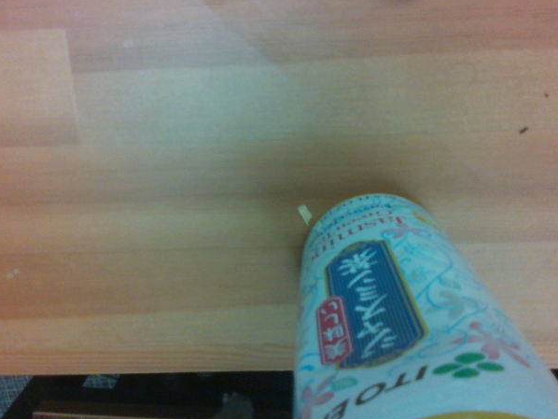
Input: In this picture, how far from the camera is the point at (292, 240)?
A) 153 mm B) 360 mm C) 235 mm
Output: C
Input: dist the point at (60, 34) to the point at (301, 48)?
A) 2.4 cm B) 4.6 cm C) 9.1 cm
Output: C
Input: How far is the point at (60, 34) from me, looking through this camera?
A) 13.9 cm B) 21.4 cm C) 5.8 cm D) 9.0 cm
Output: B
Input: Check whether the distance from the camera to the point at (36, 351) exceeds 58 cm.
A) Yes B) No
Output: B
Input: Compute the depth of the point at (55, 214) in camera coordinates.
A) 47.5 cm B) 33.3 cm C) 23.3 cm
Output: C
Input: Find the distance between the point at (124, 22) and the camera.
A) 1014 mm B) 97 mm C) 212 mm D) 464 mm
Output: C
